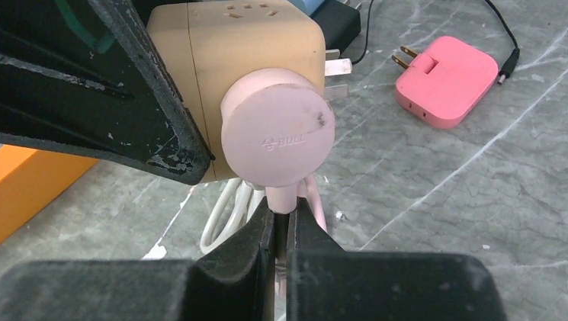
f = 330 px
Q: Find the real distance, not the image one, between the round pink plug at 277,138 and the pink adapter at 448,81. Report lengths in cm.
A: Just about 19.4 centimetres.
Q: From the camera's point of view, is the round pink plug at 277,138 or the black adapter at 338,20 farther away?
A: The black adapter is more distant.
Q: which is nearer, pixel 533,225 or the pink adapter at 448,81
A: Pixel 533,225, I think.
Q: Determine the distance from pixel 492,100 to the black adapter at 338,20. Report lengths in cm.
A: They're about 13.6 centimetres apart.
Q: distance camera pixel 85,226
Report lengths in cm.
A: Its depth is about 29.1 centimetres.
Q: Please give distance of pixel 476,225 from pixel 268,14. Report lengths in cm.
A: Somewhere around 19.1 centimetres.
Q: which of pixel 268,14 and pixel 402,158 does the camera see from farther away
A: Pixel 402,158 is the more distant one.
